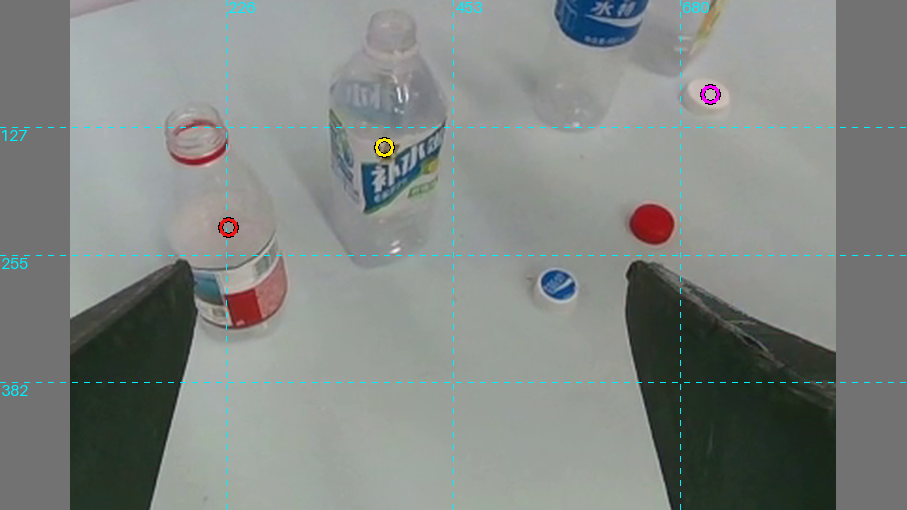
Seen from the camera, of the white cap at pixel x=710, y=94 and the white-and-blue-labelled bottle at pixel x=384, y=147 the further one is the white cap.
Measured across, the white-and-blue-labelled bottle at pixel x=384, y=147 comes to 2.7 inches.
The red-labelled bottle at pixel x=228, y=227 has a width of 2.4 inches.
